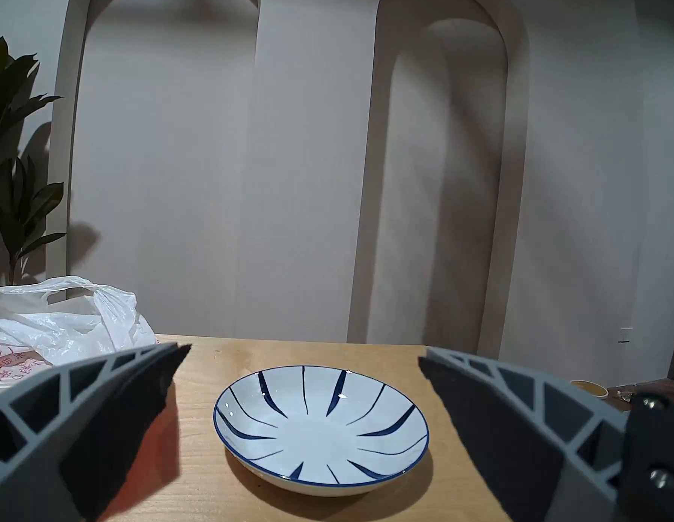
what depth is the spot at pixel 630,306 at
Somewhere near 2.09 m.
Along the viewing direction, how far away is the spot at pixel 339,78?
Roughly 1.52 m from the viewpoint.
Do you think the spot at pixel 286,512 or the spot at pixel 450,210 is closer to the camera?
The spot at pixel 286,512 is closer to the camera.
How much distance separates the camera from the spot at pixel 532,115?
About 1.75 m from the camera.
